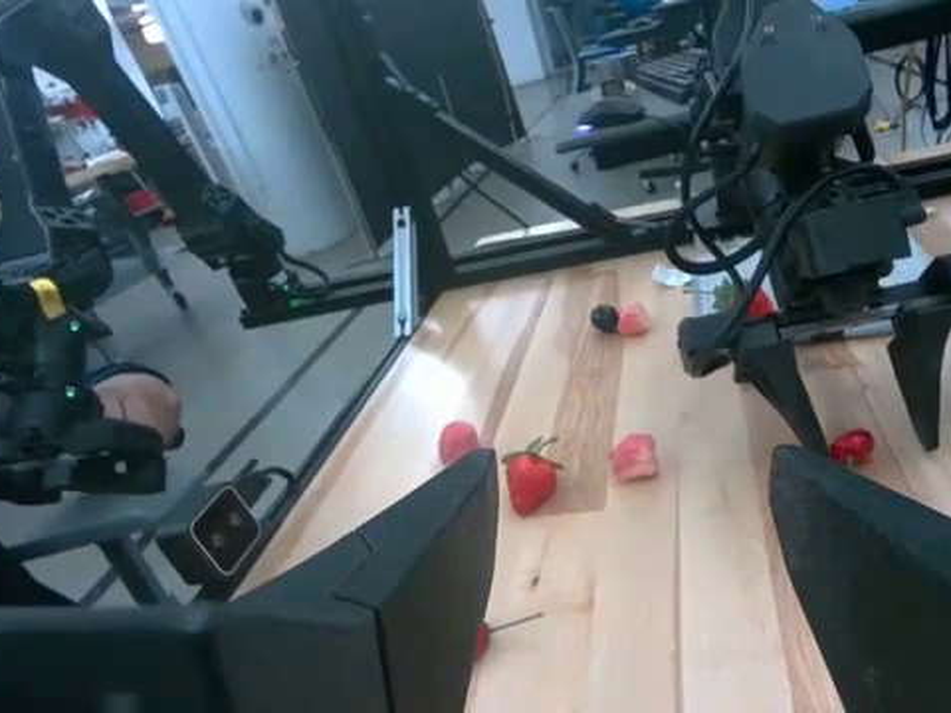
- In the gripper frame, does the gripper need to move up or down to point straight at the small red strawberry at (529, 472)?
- Down
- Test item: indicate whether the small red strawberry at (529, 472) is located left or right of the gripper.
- Left
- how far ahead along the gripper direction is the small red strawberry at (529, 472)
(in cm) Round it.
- 24cm
